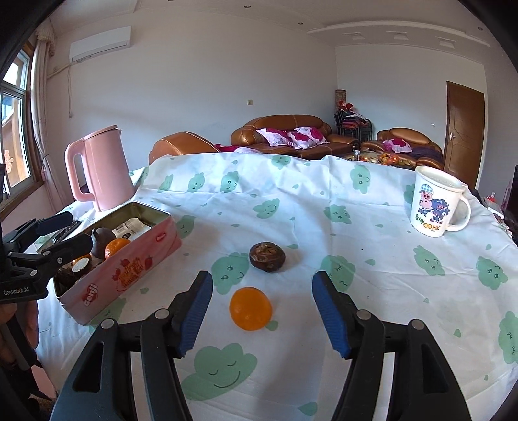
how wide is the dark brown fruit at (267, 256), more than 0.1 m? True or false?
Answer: false
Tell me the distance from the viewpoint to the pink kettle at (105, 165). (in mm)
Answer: 379 mm
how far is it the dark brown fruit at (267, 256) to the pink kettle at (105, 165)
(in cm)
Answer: 47.7 cm
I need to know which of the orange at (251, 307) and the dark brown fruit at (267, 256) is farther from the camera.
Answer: the dark brown fruit
